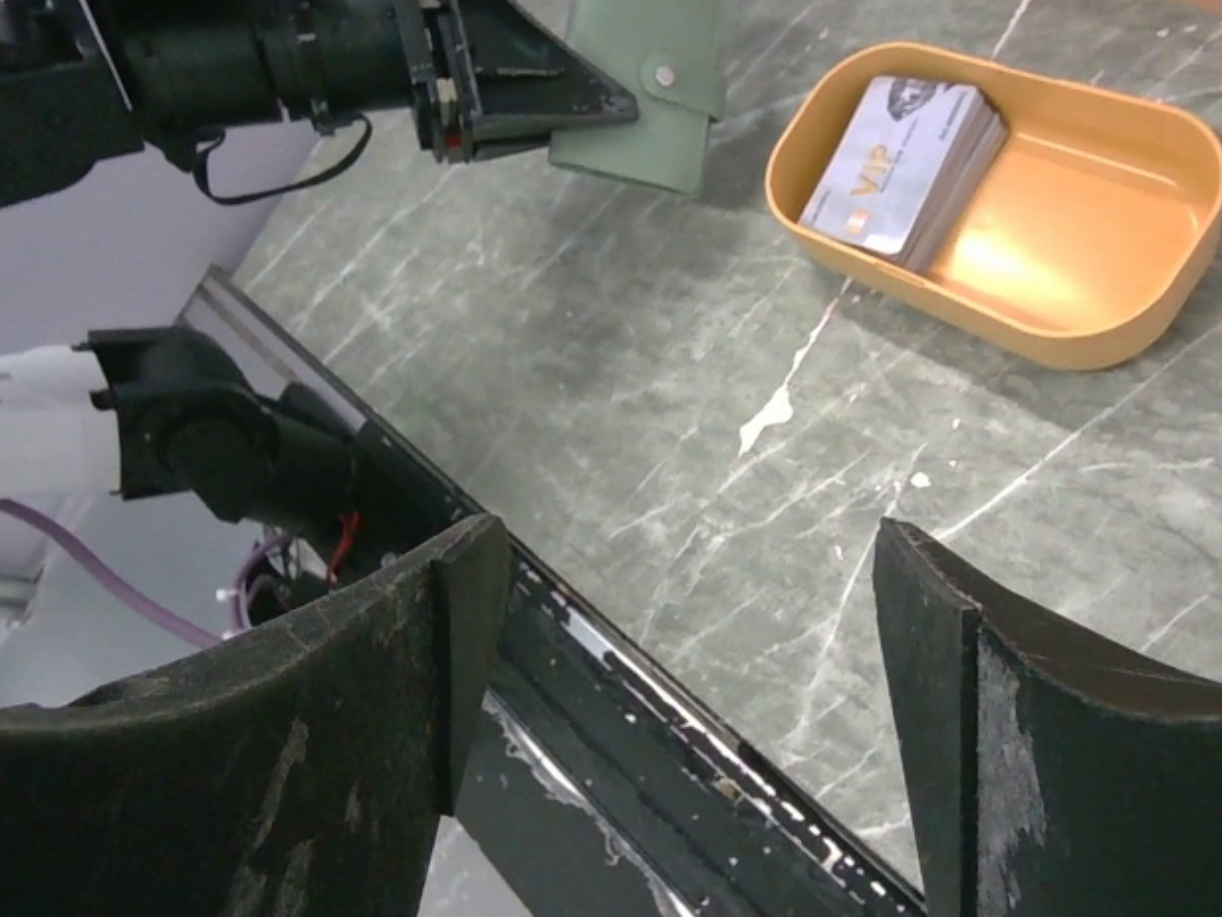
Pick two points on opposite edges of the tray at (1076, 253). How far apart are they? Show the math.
Physical span ≈ 11.3 cm
Edge pixels: (961, 327), (1026, 71)
Span in the image = √((1026 - 961)² + (327 - 71)²) = 264 px
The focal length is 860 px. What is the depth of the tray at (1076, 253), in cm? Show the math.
Depth = focal length × physical span / span in the image = 860 × 11.3 / 264 = 36.8 cm
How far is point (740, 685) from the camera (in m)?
0.376
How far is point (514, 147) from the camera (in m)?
0.414
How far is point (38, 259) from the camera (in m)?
0.618
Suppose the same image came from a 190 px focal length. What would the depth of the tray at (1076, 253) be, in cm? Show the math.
Depth = focal length × physical span / span in the image = 190 × 11.3 / 264 = 8.1 cm
